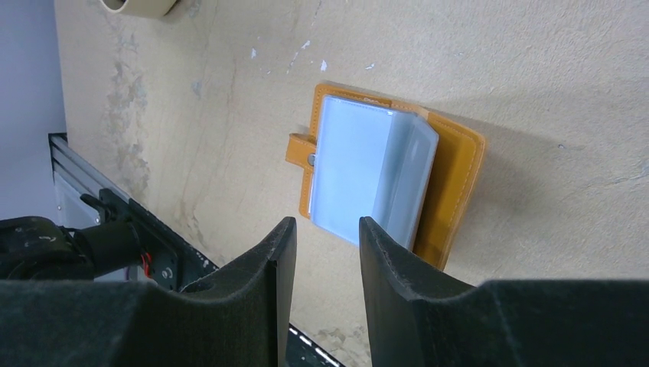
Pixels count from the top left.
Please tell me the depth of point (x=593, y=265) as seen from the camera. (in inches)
The camera is 6.6 inches from point (x=593, y=265).

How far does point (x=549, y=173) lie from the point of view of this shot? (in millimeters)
Roughly 169 millimeters from the viewpoint.

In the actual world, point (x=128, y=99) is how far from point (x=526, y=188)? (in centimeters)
Around 42.9 centimeters, point to point.

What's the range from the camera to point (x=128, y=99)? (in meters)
Its depth is about 0.399 meters.

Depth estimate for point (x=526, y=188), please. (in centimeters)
17.6 centimeters.

